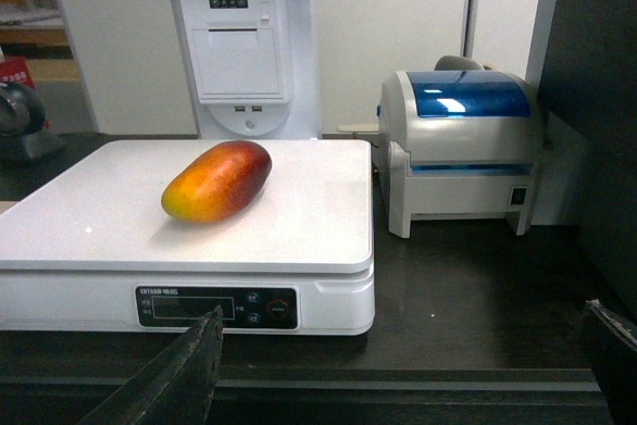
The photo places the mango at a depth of 372mm.
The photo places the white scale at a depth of 355mm.
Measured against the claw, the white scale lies left.
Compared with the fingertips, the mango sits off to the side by 128mm left.
